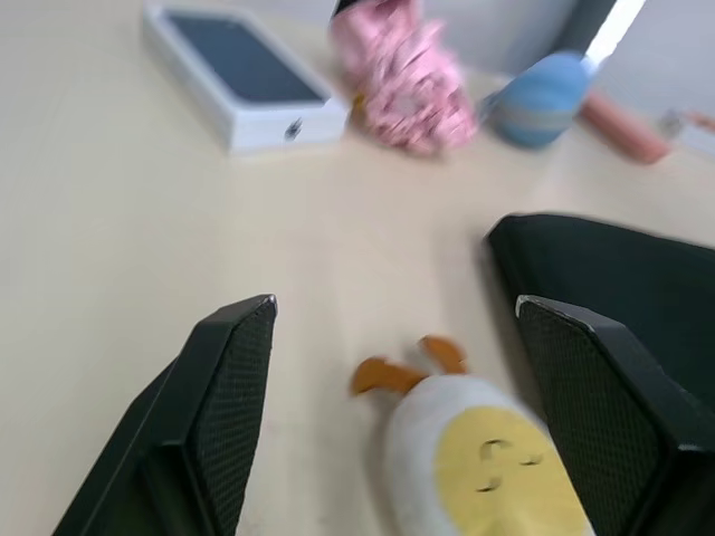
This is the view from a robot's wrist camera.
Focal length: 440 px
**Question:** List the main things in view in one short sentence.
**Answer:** A white box, a ruffled pink item, a rounded blue object, a reddish cylinder, a black item and a plush toy with a smiling face are on a pale table, with two dark gripper fingers in front.

**Question:** Camera distance of the spot at pixel (167, 61)? Measure in meters. No need to be exact. Reply in plain English.
**Answer:** I'd say 0.33 m.

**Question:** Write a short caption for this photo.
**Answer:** Gripper above a smiling plush toy

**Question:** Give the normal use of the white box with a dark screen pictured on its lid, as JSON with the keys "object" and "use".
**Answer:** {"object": "white box", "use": "packaging and storing a device"}

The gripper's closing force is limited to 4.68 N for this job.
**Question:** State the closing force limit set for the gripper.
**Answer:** 4.68 N

**Question:** Which one is closer up, the duck near (480, 459) or the spot at pixel (543, 386)? Reply in plain English.
**Answer:** The spot at pixel (543, 386) is nearer the lens.

**Question:** What's the z-distance of the spot at pixel (533, 80) from the camera? Measure in meters. No need to be exact. Reply in plain English.
**Answer:** It's roughly 0.40 m from the lens.

